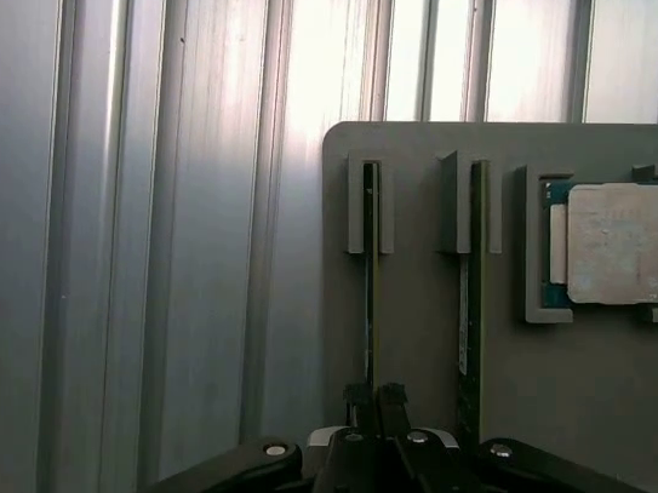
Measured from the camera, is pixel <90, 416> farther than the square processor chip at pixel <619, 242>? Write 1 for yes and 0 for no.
1

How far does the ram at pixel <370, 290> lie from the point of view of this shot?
6.8 inches

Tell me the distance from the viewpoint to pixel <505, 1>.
7.4 inches

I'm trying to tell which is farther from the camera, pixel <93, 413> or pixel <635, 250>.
pixel <93, 413>

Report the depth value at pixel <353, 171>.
6.6 inches

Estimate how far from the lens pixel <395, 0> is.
7.5 inches

